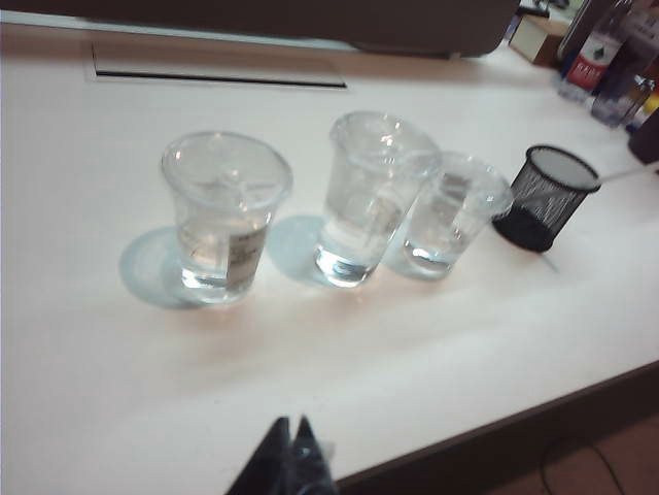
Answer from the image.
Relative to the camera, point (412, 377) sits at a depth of 0.407 m.
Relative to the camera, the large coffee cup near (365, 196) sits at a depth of 0.381 m.
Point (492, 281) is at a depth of 0.528 m.
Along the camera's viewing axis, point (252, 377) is 0.369 m out.
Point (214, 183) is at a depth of 0.332 m.
